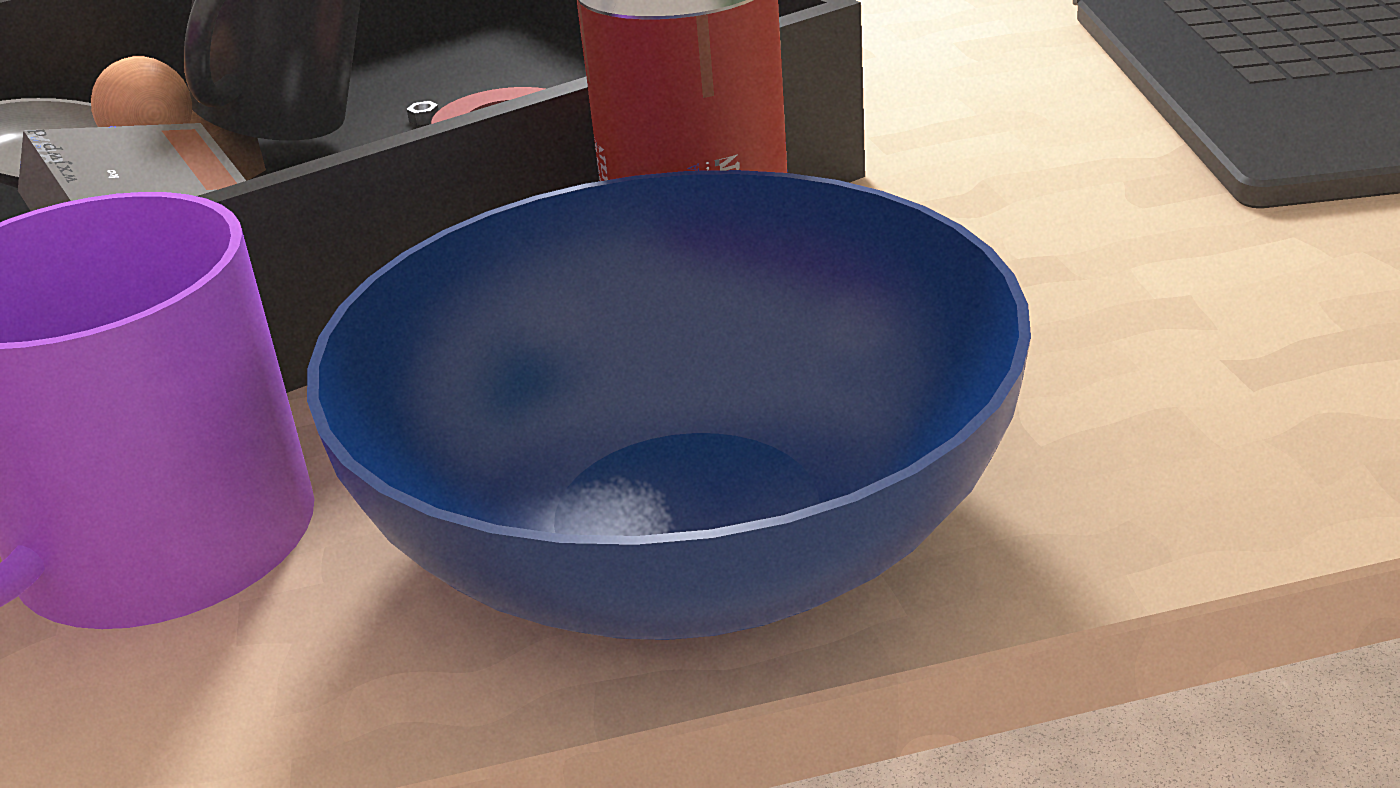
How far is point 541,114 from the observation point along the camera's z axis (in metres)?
0.54

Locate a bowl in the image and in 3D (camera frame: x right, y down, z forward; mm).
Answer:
[672, 396], at (-9, 1, 488)

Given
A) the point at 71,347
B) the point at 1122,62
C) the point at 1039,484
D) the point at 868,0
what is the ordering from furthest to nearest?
the point at 868,0
the point at 1122,62
the point at 1039,484
the point at 71,347

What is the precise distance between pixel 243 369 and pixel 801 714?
178mm

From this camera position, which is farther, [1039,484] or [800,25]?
[800,25]

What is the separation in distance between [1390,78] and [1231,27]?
8.8 centimetres

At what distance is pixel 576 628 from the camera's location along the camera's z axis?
0.36 meters

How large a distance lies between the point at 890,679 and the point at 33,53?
53.7 centimetres

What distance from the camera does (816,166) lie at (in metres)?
0.62

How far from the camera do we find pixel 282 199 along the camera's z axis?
1.621 ft

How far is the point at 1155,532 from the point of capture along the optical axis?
423 mm

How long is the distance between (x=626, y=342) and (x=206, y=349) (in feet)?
0.47

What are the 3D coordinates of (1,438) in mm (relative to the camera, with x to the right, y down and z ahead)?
(-181, 12, 391)

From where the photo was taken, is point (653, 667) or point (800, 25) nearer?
point (653, 667)

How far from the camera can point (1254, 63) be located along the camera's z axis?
67.0cm

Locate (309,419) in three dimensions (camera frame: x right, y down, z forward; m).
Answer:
(-0.132, 0.009, 0.509)

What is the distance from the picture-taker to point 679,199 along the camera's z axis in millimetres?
491

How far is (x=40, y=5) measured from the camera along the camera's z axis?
700 mm
